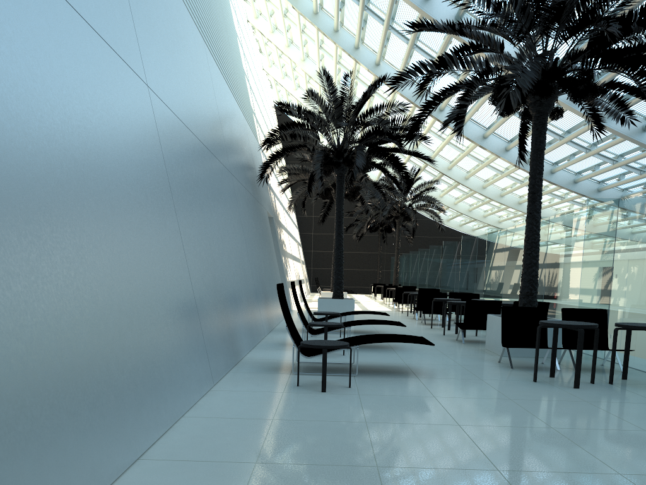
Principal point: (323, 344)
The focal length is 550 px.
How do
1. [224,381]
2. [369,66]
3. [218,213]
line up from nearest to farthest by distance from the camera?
[224,381] < [218,213] < [369,66]

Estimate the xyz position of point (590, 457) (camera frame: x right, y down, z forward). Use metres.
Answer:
(1.97, 0.83, 4.06)

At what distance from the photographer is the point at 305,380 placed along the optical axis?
6701 mm

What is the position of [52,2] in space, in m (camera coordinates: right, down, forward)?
(-1.85, -2.33, 3.75)

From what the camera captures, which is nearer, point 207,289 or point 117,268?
point 117,268

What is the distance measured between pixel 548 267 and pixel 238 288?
6800mm

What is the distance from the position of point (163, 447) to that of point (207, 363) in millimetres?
2156

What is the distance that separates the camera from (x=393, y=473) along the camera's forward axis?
11.8 feet

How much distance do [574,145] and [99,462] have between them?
18681 mm

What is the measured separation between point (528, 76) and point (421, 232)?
32220mm

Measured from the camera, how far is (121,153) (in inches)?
180

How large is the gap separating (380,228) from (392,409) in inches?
1256

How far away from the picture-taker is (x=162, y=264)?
16.8 ft

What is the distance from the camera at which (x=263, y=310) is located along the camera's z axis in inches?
460

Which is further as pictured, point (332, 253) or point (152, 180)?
point (332, 253)

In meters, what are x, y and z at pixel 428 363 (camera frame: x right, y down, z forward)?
(1.60, 0.28, 8.32)

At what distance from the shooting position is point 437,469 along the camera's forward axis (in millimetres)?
3708

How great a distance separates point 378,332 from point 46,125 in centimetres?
992

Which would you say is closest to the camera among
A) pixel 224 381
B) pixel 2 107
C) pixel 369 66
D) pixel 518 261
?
pixel 2 107

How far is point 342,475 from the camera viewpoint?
3540 mm

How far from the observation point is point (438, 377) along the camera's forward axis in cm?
717

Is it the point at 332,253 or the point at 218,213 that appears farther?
the point at 332,253

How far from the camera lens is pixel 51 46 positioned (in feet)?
11.8
